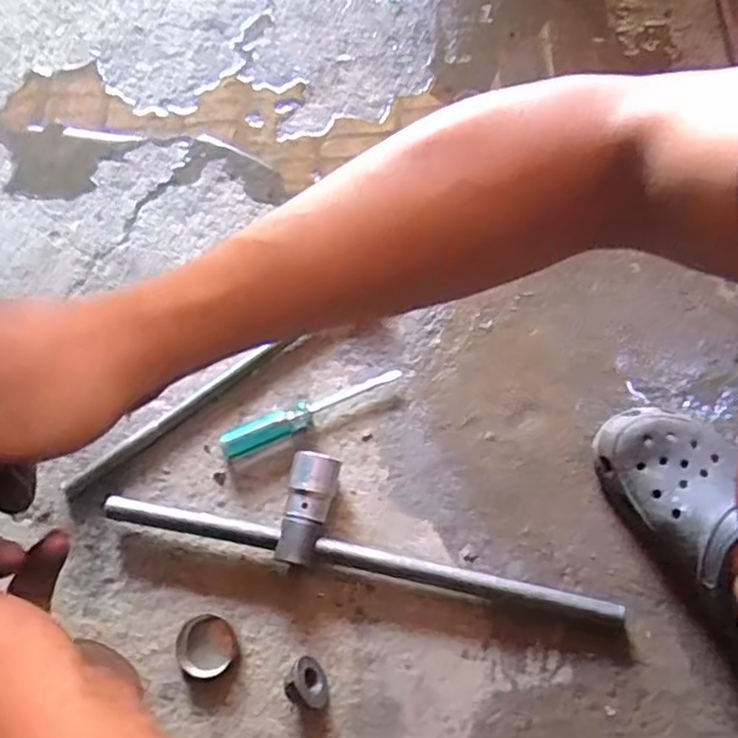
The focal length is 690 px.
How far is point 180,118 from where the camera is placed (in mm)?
794

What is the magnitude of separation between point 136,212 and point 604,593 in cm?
61.0

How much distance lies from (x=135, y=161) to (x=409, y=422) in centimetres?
43.0

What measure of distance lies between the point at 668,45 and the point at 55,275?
800mm

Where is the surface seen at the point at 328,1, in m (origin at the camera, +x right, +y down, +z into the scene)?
(-0.052, -0.476, 0.884)

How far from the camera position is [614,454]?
62.3 centimetres

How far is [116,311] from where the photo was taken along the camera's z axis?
26.4 cm

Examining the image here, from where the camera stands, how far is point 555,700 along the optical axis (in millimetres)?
598

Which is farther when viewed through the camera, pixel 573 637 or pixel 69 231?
pixel 69 231

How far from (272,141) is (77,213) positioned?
23.2cm

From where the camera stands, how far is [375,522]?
2.122 feet

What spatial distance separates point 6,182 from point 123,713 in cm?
70.1

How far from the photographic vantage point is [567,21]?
965 millimetres

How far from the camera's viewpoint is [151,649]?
0.613 metres

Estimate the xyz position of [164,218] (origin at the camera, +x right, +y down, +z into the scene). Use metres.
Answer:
(-0.222, -0.164, 0.753)

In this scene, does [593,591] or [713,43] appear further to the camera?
[713,43]

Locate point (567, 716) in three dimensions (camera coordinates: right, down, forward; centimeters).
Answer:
(16.7, 29.3, 59.5)

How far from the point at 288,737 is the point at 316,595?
0.112m

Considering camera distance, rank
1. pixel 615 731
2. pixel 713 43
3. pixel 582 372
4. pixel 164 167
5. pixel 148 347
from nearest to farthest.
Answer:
pixel 148 347
pixel 615 731
pixel 582 372
pixel 164 167
pixel 713 43

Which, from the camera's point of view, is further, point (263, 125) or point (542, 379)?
point (263, 125)

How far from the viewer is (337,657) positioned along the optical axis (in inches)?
23.80

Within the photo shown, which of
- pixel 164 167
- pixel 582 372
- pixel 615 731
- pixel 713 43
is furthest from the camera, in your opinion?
pixel 713 43

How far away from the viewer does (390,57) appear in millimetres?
836
